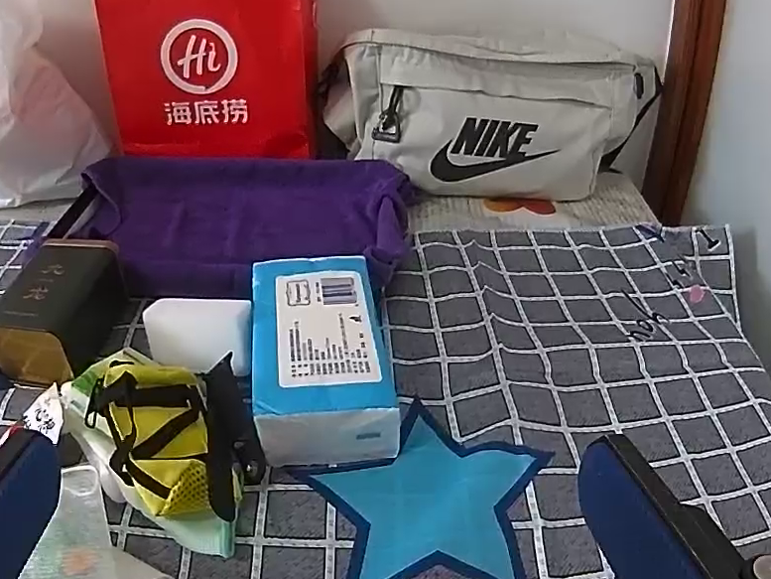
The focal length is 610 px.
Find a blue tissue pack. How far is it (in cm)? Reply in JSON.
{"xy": [326, 406], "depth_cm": 35.8}
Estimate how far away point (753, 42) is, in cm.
55.7
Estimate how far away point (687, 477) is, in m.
0.348
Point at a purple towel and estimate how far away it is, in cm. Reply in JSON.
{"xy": [189, 226], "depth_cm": 61.8}
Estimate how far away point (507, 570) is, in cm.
31.1
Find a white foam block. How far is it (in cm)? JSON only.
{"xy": [194, 335], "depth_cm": 42.8}
